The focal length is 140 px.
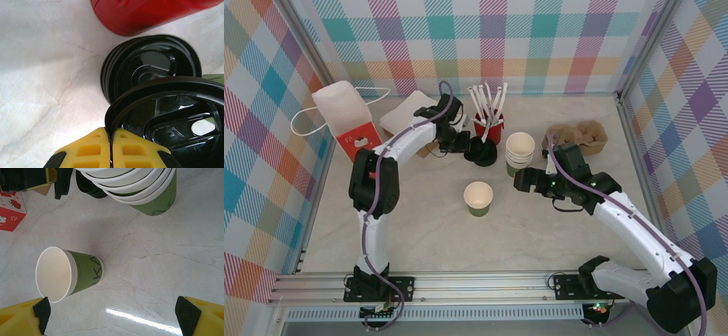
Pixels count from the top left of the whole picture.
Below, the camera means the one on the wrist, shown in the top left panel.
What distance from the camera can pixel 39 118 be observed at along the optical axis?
0.151 metres

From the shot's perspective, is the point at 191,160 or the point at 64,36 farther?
the point at 64,36

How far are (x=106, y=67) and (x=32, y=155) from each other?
0.129 m

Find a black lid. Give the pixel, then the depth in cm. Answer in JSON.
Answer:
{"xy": [168, 119], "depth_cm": 9.6}

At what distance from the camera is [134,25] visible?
0.417 feet

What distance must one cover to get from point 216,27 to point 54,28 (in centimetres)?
24.6

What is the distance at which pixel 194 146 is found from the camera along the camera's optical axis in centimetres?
9.7

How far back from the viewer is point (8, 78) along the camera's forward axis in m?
0.136

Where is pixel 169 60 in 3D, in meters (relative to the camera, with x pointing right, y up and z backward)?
(0.056, 0.023, -0.128)

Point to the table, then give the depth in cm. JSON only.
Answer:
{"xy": [46, 70], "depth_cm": 14.6}

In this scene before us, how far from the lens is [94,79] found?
0.165 meters

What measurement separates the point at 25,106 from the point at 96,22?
120 mm

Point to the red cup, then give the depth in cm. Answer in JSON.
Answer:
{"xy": [150, 14], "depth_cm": 10.0}

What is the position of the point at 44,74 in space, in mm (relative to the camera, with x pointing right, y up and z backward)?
(-70, 11, -146)

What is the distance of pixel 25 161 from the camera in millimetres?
152

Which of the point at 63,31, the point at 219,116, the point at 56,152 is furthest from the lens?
the point at 63,31

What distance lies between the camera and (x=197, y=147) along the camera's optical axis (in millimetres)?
97

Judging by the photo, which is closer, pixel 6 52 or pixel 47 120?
pixel 6 52

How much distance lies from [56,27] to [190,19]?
18.7 centimetres

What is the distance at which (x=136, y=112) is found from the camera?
0.095m
